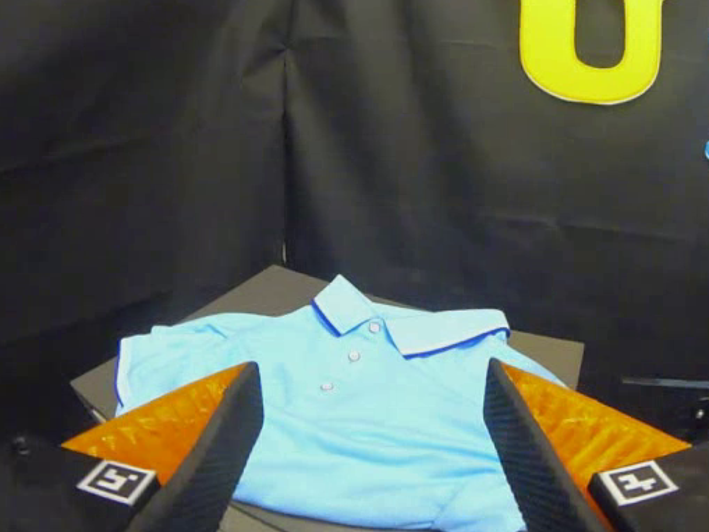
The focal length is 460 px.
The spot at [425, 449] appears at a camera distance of 28.7 cm.
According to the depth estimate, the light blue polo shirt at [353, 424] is 31.1 cm from the camera.
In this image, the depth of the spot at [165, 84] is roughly 74.4 cm.
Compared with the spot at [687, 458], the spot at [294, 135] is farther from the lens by 90.1 cm.
